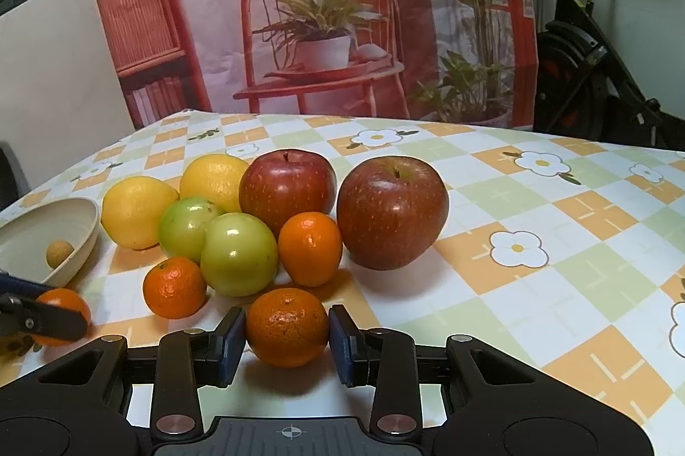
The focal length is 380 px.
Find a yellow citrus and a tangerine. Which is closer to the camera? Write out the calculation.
Yellow citrus: at (213, 178), depth ≈ 26.3 cm
Tangerine: at (285, 320), depth ≈ 13.4 cm
Depths: 13.4 < 26.3
Answer: tangerine
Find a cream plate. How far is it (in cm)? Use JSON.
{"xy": [15, 248], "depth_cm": 32.2}
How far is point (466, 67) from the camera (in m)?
0.942
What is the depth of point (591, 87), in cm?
80.4
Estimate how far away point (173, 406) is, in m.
0.064
